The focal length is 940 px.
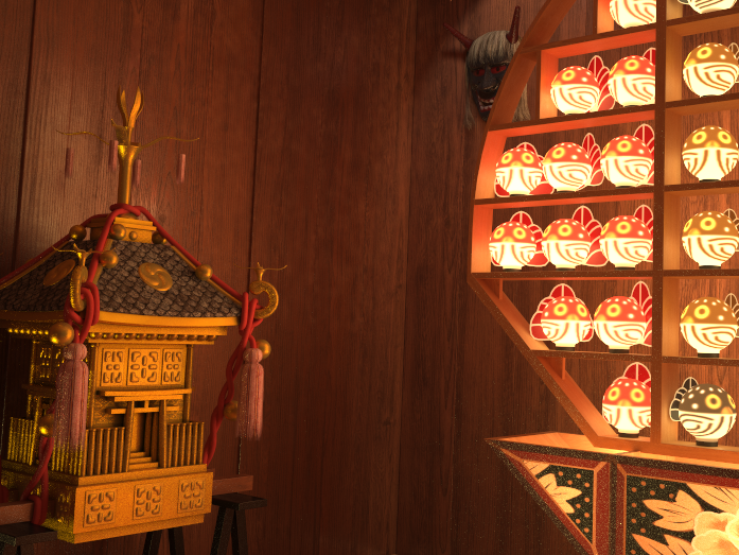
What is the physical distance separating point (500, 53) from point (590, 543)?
1.87m

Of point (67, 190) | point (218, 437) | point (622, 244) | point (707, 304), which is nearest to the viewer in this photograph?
point (707, 304)

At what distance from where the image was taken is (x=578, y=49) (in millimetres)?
2641

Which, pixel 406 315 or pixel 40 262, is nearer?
pixel 40 262

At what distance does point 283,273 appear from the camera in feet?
10.8

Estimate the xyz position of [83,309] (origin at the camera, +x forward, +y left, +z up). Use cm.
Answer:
(211, 63, -7)

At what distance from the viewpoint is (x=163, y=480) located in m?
2.34

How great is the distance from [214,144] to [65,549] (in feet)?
4.23

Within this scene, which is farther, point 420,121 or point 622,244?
point 420,121

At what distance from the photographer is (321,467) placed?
3429 millimetres

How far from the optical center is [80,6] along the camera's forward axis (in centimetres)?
273

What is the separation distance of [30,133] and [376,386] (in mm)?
1628

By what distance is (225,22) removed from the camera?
3.11 meters

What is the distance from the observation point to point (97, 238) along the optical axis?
2446mm

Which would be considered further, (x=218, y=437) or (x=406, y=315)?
(x=406, y=315)

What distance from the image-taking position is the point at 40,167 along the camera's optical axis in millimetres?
2634

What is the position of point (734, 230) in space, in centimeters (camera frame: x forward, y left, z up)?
(229, -91, 12)

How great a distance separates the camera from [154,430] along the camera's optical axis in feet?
7.78

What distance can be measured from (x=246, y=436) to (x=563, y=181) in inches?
43.5

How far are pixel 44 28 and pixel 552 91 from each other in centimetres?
143

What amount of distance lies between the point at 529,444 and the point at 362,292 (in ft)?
4.15

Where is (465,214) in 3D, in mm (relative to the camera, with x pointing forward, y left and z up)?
(3600, -374, 242)

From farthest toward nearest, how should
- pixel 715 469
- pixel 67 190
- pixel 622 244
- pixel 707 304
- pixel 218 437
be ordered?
pixel 218 437
pixel 67 190
pixel 622 244
pixel 707 304
pixel 715 469
